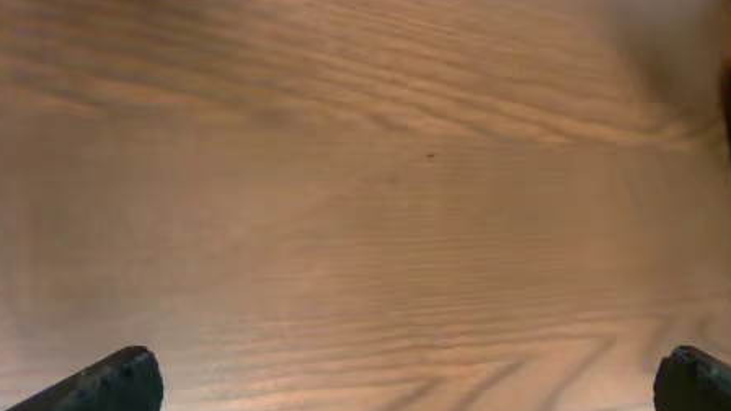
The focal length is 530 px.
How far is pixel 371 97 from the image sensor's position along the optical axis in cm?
38.5

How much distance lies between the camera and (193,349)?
312mm

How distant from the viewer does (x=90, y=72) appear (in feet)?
1.00

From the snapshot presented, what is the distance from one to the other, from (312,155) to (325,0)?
11.4cm

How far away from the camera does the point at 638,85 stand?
0.54 m

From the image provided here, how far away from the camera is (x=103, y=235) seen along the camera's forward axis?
298 mm

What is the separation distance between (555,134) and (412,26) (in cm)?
16.7

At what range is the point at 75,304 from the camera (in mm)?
289

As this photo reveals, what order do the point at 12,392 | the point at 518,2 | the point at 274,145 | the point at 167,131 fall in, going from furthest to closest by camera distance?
1. the point at 518,2
2. the point at 274,145
3. the point at 167,131
4. the point at 12,392

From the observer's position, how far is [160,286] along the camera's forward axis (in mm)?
308

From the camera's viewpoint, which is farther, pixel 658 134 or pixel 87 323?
pixel 658 134

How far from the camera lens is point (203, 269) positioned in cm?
31.9

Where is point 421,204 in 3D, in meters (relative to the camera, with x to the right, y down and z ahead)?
(0.043, -0.001, 0.393)

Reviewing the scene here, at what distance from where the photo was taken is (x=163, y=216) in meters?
0.31

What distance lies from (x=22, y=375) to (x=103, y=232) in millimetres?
78

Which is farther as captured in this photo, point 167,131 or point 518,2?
point 518,2

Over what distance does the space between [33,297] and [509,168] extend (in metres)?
0.34

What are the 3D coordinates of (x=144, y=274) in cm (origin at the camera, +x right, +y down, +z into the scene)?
(-12.1, 3.8, 30.5)

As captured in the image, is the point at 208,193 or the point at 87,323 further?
the point at 208,193

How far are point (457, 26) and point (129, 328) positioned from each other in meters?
0.32

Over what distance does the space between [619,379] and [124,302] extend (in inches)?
16.23

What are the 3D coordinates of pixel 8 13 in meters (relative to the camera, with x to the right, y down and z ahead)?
(-0.187, -0.101, 0.290)

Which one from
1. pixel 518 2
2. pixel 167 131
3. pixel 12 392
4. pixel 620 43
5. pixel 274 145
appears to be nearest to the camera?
pixel 12 392
